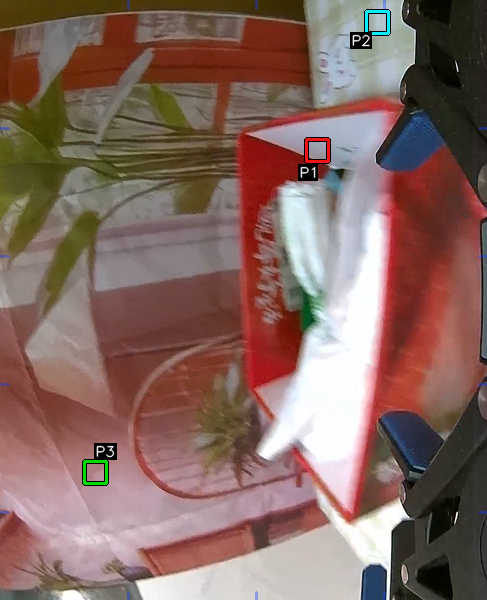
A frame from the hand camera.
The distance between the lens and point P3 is 61.4 centimeters.
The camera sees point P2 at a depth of 27.3 centimeters.
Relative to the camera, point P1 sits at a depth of 31.0 centimeters.
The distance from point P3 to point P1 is 65.9 centimeters.
